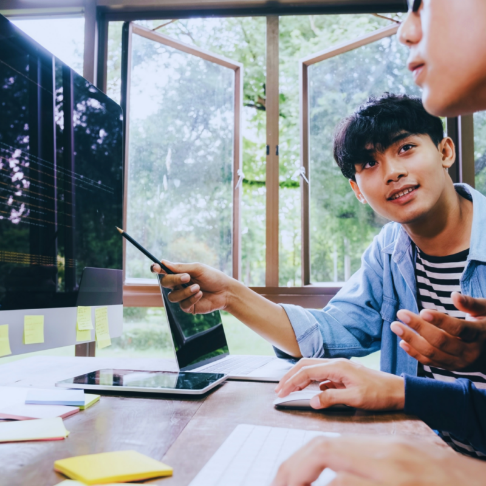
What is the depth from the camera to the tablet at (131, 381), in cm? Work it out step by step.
Edge pixels: (64, 379), (217, 385)
Actual span parallel to the image plane ≈ 31.2 cm
Apparent span = sqrt((217 - 64)^2 + (385 - 379)^2) = 153 px
Focal length ≈ 410 px
Distance from the camera = focal length * actual span / apparent span = 410 * 31.2 / 153 = 83.6 cm
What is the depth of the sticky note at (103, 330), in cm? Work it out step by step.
Edge pixels: (99, 307), (104, 347)
Actual span parallel to the image plane ≈ 9.1 cm
Apparent span = sqrt((104 - 99)^2 + (347 - 307)^2) = 40 px
Distance from the camera = focal length * actual span / apparent span = 410 * 9.1 / 40 = 93.3 cm
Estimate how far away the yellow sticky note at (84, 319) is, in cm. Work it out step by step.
Edge pixels: (84, 306), (84, 330)
Actual span parallel to the image plane ≈ 5.0 cm
Apparent span = 330 - 306 = 24 px
Distance from the camera = focal length * actual span / apparent span = 410 * 5.0 / 24 = 85.4 cm
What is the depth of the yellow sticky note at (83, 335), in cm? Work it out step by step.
Edge pixels: (76, 334), (90, 334)
Actual span parallel to the image plane ≈ 3.1 cm
Apparent span = 90 - 76 = 14 px
Distance from the camera = focal length * actual span / apparent span = 410 * 3.1 / 14 = 90.8 cm
